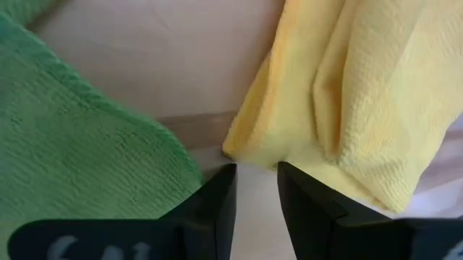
Question: For the slowest grab of the yellow towel at (352, 105), should the gripper parked at the left or right edge of the picture be used?
Answer: left

Question: If you had to point to where the lime green towel at (95, 163) isn't, would you point right or left of centre?
Answer: right

